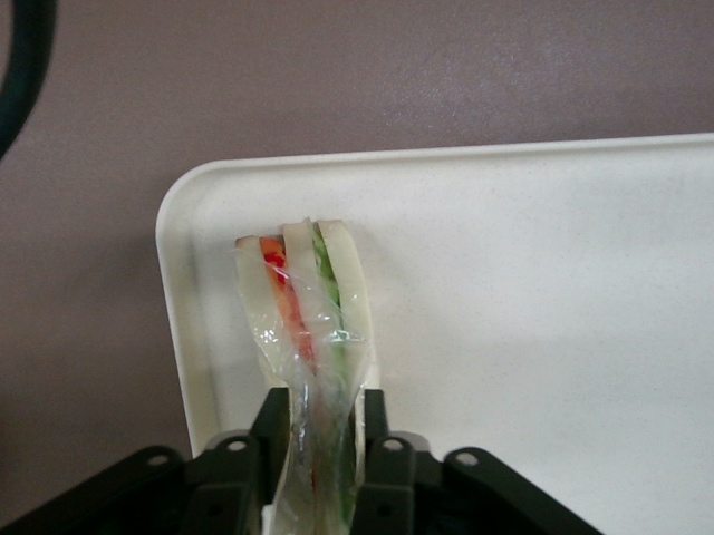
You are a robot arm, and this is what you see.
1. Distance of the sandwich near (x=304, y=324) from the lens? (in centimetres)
It's 16.4 centimetres away.
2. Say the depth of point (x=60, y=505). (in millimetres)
93 millimetres or so.
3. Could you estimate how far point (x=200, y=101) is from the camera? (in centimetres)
Looks like 18.8 centimetres.
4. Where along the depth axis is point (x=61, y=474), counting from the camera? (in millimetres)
234 millimetres, roughly.
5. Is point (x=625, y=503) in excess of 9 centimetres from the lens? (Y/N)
Y
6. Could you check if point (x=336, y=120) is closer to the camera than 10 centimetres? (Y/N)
N
